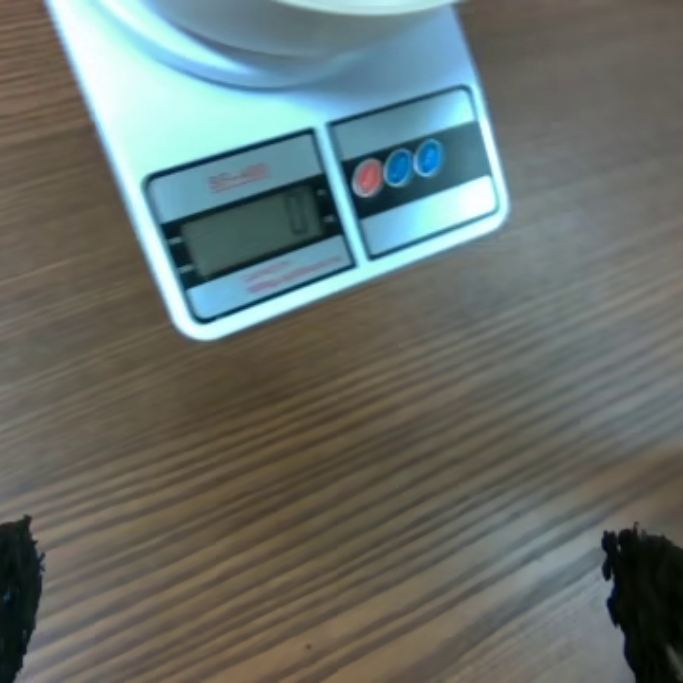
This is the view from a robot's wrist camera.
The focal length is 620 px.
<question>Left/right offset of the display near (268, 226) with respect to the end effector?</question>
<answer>Probably 2.6 cm left.</answer>
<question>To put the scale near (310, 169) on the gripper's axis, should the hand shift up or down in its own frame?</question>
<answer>Move up.</answer>
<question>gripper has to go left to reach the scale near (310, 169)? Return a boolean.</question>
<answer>true</answer>
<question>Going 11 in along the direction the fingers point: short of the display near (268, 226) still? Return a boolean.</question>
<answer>false</answer>
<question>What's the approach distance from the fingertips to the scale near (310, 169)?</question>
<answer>16.8 cm forward.</answer>
